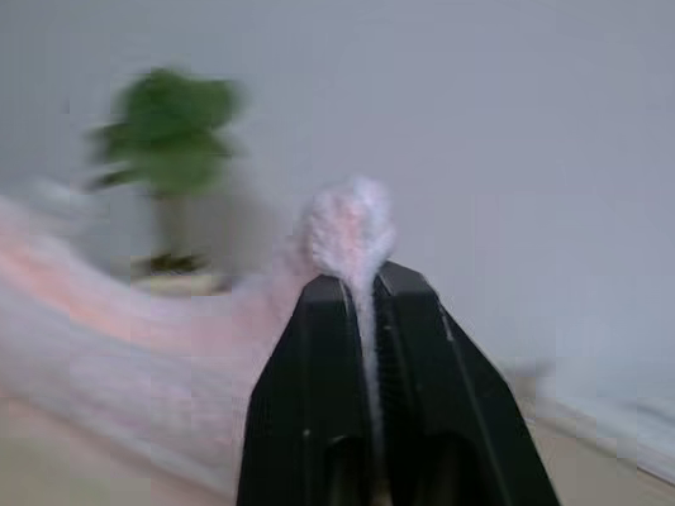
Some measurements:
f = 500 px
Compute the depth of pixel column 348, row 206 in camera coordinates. Approx. 9.9 cm
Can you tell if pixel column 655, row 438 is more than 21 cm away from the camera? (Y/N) Y
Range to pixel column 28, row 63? Approx. 77.3 cm
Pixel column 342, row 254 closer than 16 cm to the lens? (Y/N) Y
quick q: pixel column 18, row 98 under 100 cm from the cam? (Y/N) Y
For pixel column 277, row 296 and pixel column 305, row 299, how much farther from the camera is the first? Approx. 2.7 cm
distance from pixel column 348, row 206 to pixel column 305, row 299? Approx. 2.7 cm
